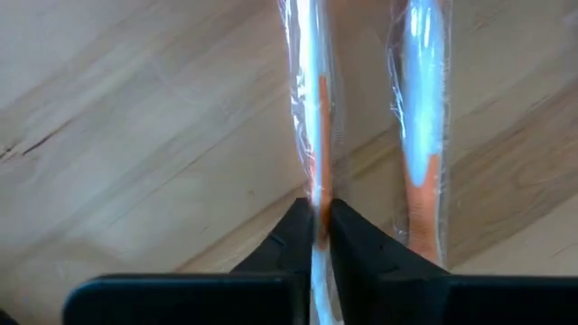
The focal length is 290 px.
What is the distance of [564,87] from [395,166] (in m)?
0.059

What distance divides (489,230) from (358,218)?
0.055 meters

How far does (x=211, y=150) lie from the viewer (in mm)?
88

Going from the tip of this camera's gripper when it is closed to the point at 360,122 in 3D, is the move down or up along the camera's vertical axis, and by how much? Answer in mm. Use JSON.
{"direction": "up", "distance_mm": 32}

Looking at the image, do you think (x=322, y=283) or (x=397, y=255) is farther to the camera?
(x=322, y=283)

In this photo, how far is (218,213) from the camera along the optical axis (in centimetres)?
9.3

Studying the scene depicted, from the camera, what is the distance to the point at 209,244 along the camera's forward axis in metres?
0.096

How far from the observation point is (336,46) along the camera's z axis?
8.2 cm

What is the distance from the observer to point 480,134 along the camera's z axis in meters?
0.094

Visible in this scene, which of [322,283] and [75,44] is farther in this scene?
[322,283]

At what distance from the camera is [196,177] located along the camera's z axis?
0.090 m

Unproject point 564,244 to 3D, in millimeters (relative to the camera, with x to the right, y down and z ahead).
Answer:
(102, 30, 108)

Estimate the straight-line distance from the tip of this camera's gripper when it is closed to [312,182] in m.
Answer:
0.022

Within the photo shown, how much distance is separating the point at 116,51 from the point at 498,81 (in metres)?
0.112

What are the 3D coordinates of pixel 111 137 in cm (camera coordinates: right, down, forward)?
(-5.2, -0.8, 8.4)

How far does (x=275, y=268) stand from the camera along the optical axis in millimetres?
59

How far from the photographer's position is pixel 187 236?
95mm

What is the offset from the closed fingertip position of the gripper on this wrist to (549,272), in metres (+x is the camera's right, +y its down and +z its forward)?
(0.090, 0.022, 0.002)

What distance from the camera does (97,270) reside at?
95 mm

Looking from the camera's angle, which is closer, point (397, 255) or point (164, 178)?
point (397, 255)

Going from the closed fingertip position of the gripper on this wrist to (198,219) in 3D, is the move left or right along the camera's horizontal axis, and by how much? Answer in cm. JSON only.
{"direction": "left", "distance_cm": 4.0}

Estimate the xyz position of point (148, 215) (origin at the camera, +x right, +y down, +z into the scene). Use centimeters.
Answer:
(-4.5, 1.6, 9.2)

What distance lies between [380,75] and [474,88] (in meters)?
0.031

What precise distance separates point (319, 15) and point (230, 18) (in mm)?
24

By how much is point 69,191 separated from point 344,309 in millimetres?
87
